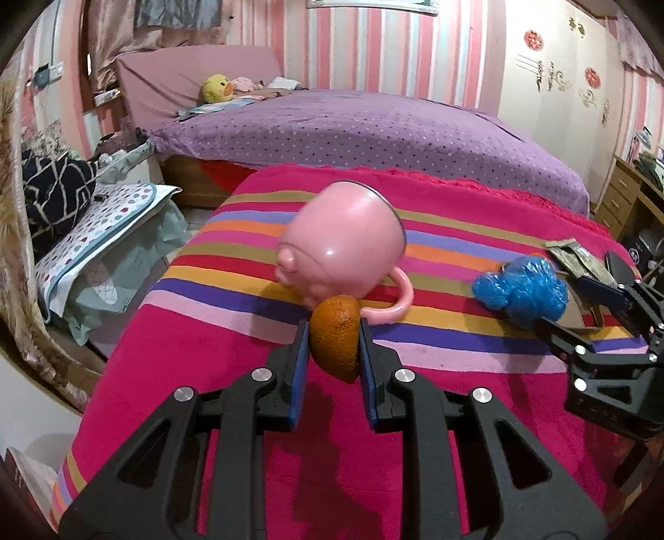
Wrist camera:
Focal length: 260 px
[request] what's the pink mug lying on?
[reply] the striped cloth
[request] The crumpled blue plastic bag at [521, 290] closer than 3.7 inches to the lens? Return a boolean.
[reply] False
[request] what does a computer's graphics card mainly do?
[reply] it renders images and video so they can be shown on a screen.
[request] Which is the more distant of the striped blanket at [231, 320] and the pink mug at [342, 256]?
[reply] The striped blanket.
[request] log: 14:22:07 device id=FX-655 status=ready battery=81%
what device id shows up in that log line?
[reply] the device id is FX-655.
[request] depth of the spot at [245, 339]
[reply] ~6.3 inches.
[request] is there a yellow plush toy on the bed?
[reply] yes, there is
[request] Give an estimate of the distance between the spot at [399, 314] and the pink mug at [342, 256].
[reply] ~2.4 inches.
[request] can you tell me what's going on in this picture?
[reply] a black gripper holds a small orange-brown object over a table with a bright striped cloth in a bedroom, with a pink mug tipped over and some crumpled blue plastic nearby.
